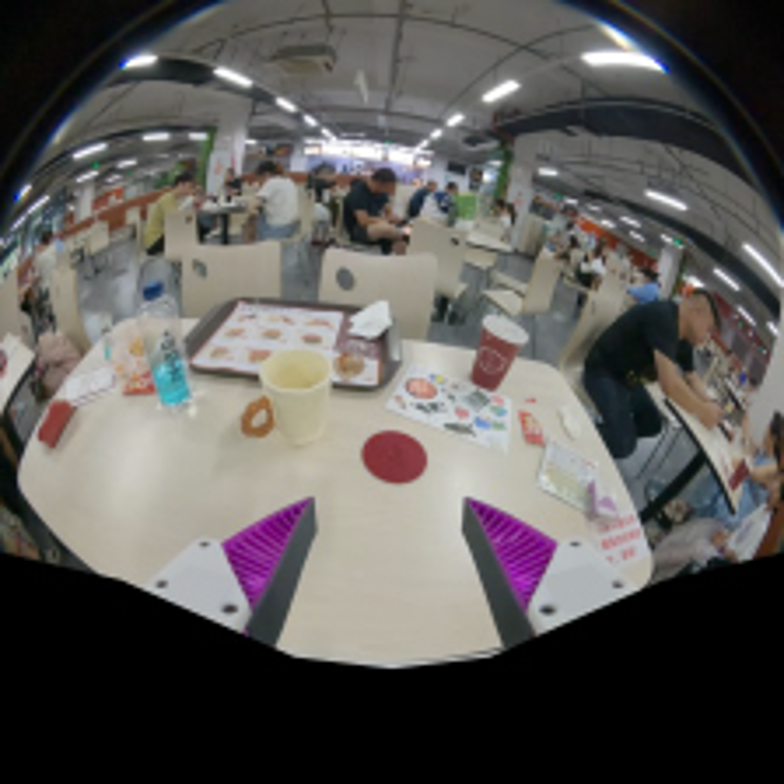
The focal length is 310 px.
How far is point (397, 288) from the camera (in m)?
0.84
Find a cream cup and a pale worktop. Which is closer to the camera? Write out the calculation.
Cream cup: pixel (295, 393), depth ≈ 33.0 cm
Pale worktop: pixel (386, 596), depth ≈ 26.4 cm
Compare the depths: 26.4 < 33.0
Closer to the camera: pale worktop
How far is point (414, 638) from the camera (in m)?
0.23
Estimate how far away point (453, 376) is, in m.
0.59
